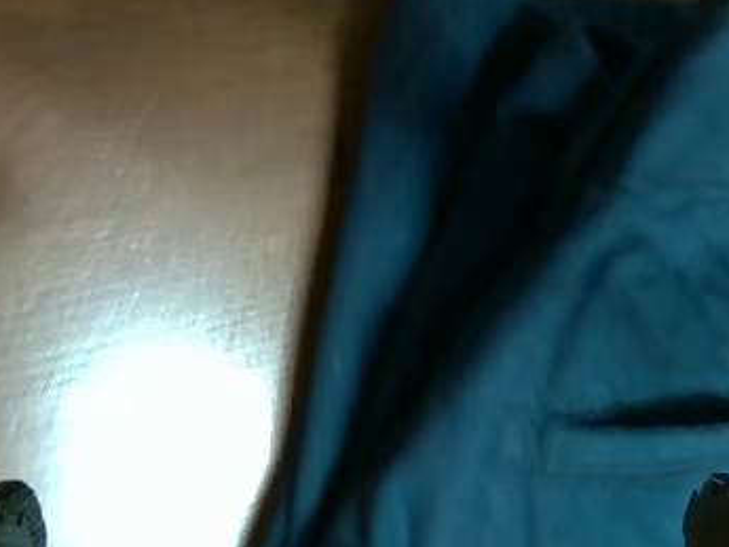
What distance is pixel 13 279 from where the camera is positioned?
0.140 meters

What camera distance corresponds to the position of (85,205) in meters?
0.142

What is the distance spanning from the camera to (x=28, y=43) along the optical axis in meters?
0.130

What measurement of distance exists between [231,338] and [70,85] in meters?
0.064

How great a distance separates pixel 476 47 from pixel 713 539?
0.374 ft

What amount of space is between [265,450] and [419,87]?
0.096 meters

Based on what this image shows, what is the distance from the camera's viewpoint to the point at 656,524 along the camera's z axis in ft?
0.649

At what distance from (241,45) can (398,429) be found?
3.74 inches

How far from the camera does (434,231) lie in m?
0.168

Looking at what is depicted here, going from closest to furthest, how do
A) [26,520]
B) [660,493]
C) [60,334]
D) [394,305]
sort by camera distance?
[26,520], [60,334], [394,305], [660,493]

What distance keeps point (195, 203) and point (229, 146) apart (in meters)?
0.014

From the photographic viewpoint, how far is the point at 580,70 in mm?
163

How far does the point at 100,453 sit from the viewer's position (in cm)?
15.7

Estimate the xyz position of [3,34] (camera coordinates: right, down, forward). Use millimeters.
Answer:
(-68, -45, 128)

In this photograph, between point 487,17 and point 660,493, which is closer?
point 487,17

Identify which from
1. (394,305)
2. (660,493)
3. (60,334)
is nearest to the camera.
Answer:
(60,334)

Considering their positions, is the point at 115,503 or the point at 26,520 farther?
the point at 115,503

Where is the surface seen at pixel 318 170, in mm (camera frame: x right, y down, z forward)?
(-11, -24, 158)

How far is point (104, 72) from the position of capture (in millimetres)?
136

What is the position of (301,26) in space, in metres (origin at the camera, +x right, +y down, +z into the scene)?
(-0.014, -0.053, 0.148)

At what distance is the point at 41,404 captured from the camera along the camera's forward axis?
149mm
